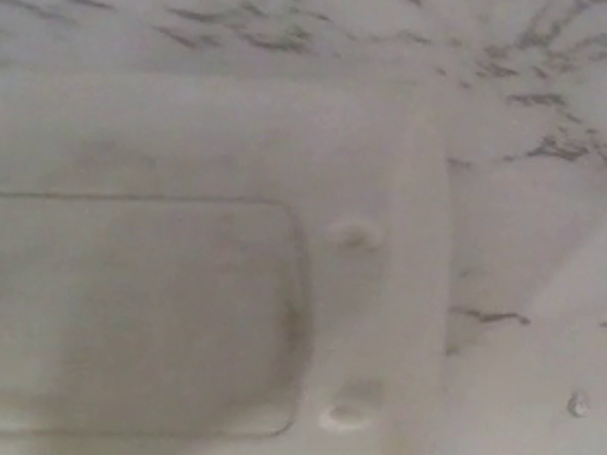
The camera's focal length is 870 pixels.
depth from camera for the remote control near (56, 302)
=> Looks like 87mm.
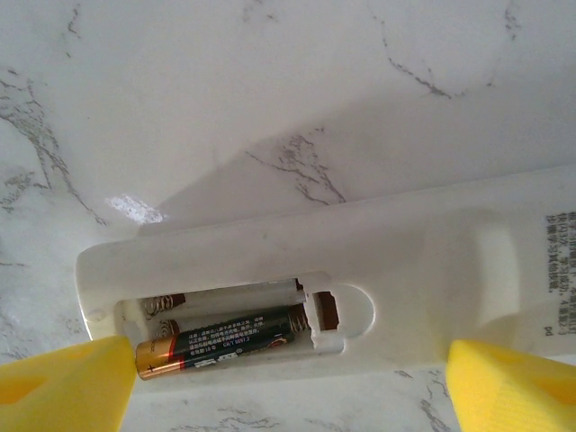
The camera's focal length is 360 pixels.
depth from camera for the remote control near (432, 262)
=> Looks like 85mm.
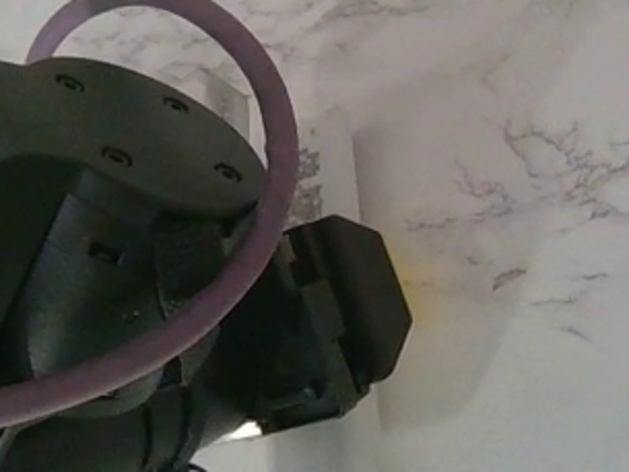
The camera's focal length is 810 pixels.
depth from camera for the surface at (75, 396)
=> Looks like 153mm.
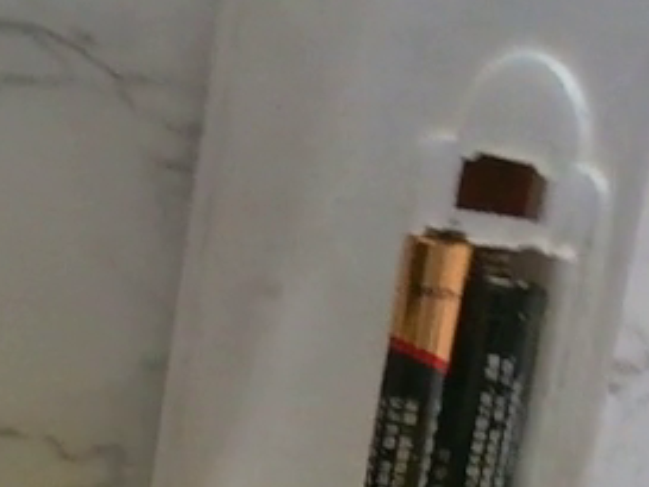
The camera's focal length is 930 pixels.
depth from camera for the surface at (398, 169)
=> Looks like 87mm.
